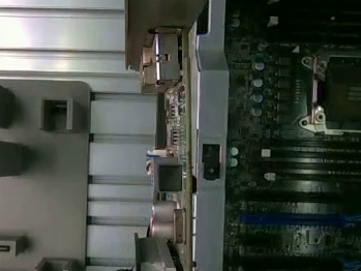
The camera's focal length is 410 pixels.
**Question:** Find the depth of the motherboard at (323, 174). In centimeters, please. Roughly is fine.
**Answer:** Close to 39 centimeters.

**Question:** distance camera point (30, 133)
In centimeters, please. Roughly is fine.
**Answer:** About 38 centimeters from the camera.

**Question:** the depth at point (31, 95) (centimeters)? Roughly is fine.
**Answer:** About 38 centimeters from the camera.

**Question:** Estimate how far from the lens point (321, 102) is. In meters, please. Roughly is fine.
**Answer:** That's 0.39 meters.

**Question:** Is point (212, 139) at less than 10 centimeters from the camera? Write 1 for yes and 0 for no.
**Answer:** 0

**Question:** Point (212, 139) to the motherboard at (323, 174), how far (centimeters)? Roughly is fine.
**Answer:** approx 20 centimeters

